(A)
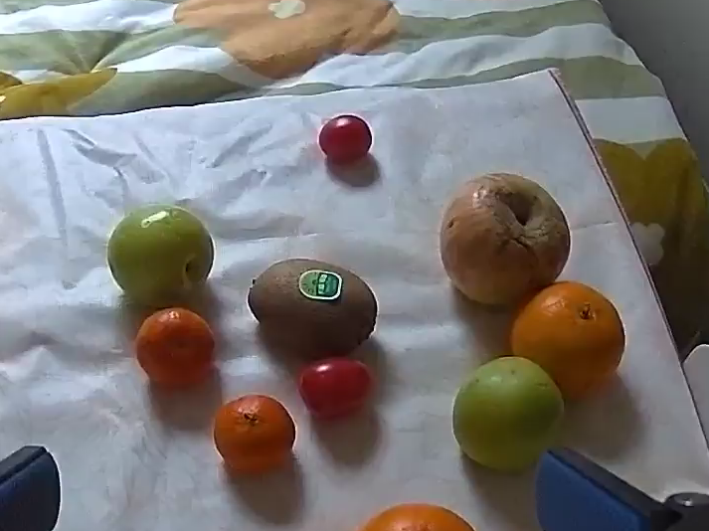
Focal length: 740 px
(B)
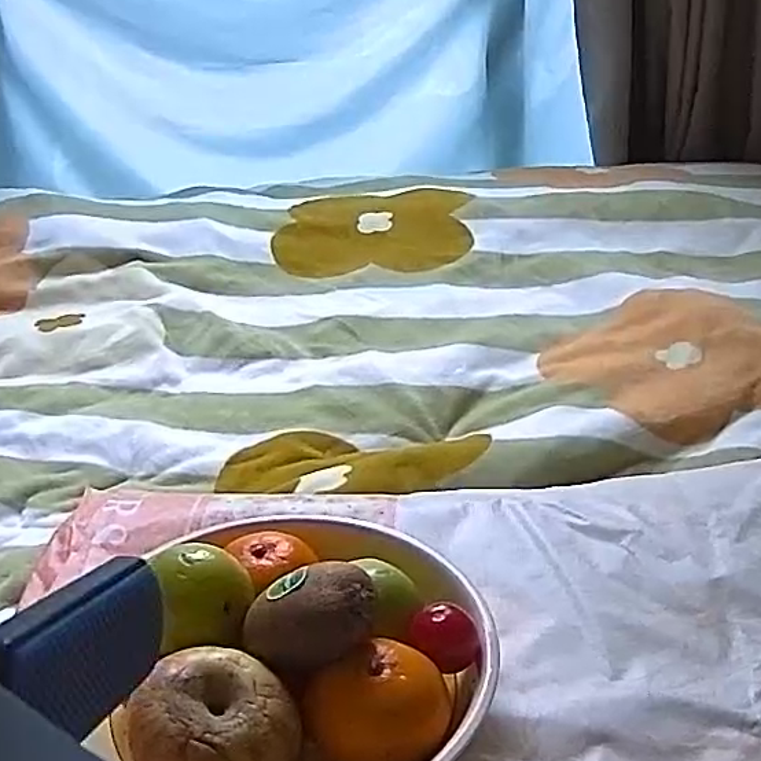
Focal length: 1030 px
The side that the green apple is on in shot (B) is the left.
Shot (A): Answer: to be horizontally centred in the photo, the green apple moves left.
